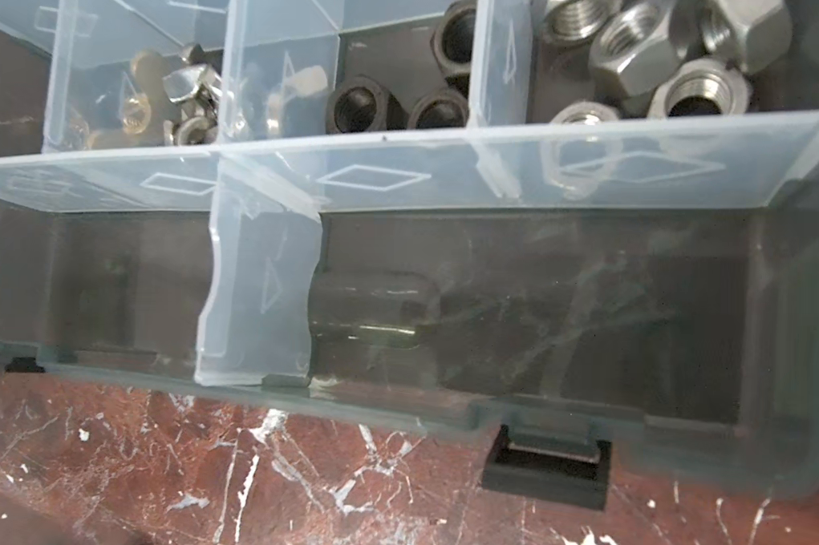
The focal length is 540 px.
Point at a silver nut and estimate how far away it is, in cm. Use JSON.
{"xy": [643, 41], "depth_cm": 14.9}
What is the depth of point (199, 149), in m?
0.151
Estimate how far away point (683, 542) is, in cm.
15.6
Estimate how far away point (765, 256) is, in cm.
14.9
